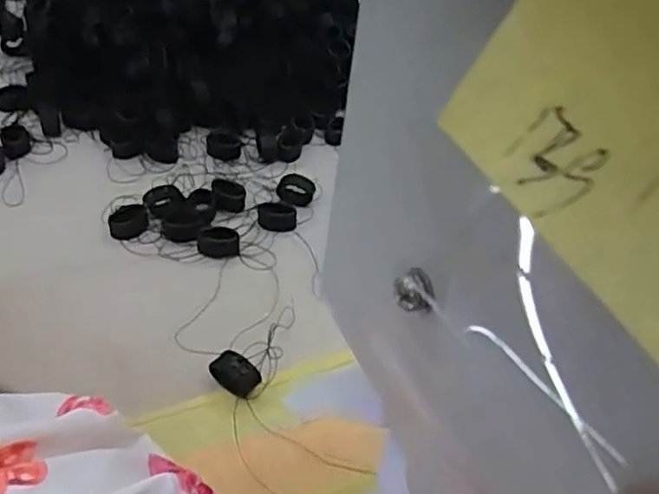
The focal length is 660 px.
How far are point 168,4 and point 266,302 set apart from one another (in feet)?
0.765

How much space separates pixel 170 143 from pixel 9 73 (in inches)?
4.76

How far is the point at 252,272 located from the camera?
0.323 meters

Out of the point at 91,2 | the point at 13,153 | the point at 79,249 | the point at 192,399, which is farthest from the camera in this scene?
the point at 91,2

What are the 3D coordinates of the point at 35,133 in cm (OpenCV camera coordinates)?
(-17.1, -6.6, 38.2)

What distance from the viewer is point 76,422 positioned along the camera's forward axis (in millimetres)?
197

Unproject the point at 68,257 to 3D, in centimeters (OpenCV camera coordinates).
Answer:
(-12.6, 0.5, 31.8)

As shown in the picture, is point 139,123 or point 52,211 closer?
point 52,211

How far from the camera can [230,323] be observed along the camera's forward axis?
295 mm

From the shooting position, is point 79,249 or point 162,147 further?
point 162,147

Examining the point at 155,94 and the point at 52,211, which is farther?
the point at 155,94

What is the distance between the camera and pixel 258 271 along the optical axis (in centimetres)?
32.4

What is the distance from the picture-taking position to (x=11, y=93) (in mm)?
394

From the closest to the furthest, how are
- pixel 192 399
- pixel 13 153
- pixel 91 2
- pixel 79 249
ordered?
pixel 192 399 → pixel 79 249 → pixel 13 153 → pixel 91 2

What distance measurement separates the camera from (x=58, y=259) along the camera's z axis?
12.41 inches

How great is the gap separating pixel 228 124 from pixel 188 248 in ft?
0.354

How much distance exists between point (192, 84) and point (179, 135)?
37 millimetres

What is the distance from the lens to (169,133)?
38.8cm

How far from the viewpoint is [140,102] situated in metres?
0.390

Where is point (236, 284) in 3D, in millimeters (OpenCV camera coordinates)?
(-45, 18, 316)

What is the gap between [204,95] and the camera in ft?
1.330

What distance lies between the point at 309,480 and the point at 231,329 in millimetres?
76
